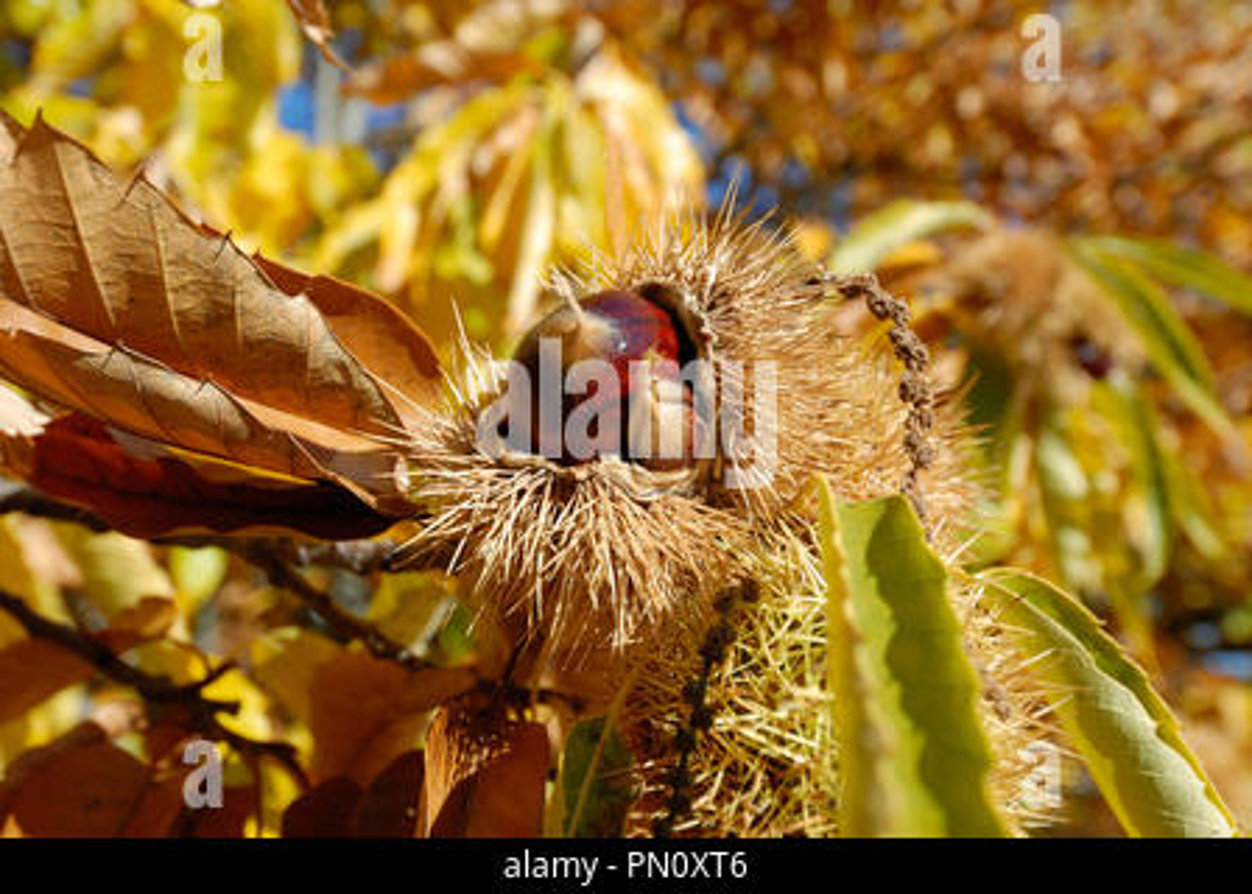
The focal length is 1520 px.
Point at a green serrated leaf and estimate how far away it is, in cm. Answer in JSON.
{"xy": [901, 680], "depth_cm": 18.1}
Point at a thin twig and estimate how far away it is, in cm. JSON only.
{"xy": [331, 610], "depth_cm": 29.4}
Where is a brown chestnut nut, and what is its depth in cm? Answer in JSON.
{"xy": [610, 384], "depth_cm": 21.7}
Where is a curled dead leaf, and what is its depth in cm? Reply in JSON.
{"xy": [484, 775], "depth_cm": 23.4}
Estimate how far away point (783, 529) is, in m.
0.218
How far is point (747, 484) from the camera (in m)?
0.218
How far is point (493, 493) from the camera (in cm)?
21.6
